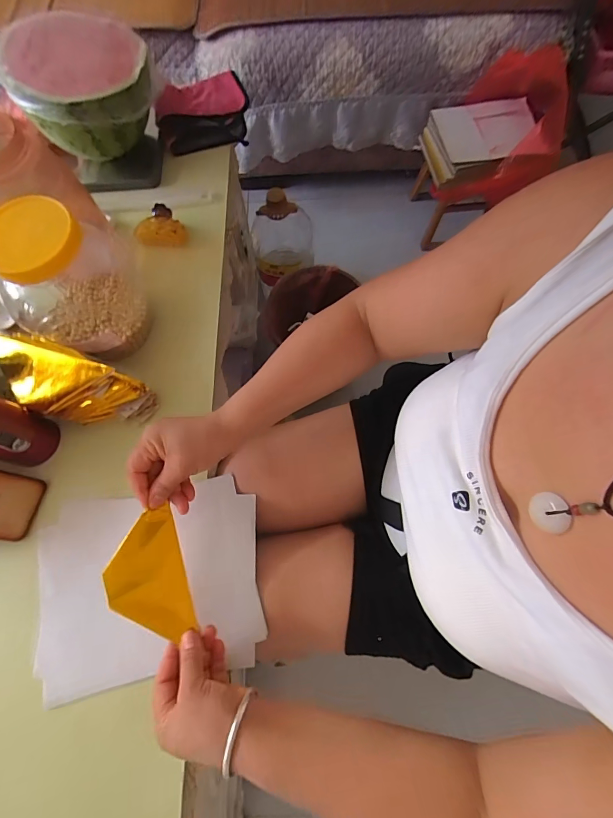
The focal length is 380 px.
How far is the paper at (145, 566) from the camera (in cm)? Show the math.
Opposite edges: (144, 511), (176, 644)
Physical size ~ 14.2 cm
Size in pixels = sqrt((176 - 144)**2 + (644 - 511)**2) = 137 px
Distance = focal length * physical size / size in pixels = 380 * 14.2 / 137 = 39.4 cm
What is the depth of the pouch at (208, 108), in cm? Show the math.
Opposite edges: (155, 106), (249, 106)
Physical size ~ 16.8 cm
Size in pixels = 249 - 155 = 94 px
Distance = focal length * physical size / size in pixels = 380 * 16.8 / 94 = 67.9 cm
